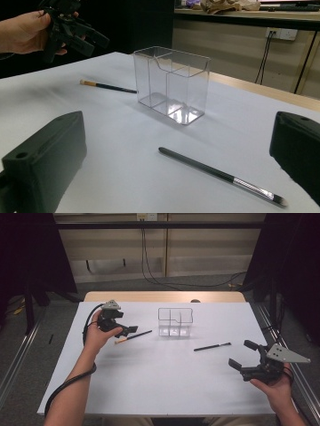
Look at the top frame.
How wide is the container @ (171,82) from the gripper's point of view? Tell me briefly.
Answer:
Just about 0.132 m.
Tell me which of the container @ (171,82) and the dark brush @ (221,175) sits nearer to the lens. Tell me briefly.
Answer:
Going with the dark brush.
